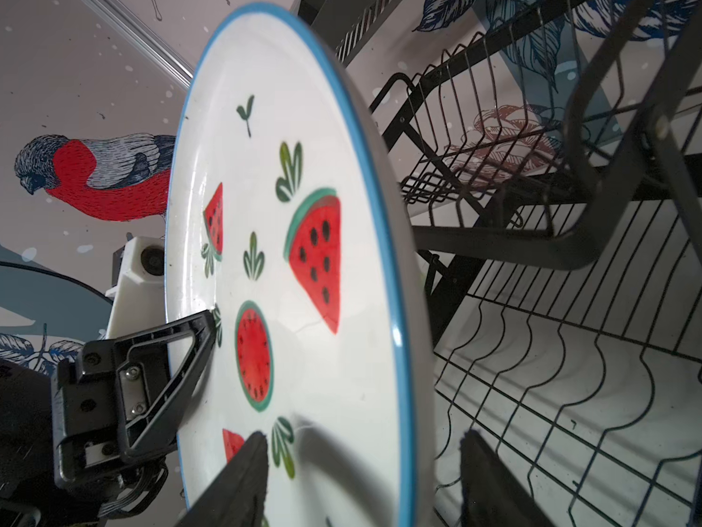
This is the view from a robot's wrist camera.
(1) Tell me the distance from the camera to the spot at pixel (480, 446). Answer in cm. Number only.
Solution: 8.2
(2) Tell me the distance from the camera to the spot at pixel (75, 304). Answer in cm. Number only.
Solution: 61.8
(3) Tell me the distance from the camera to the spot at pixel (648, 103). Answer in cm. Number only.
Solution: 10.8
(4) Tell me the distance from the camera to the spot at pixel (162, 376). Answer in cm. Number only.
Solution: 19.7
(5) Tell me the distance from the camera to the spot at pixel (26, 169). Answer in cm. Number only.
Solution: 60.4
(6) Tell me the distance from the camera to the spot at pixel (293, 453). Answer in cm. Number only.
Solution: 10.0
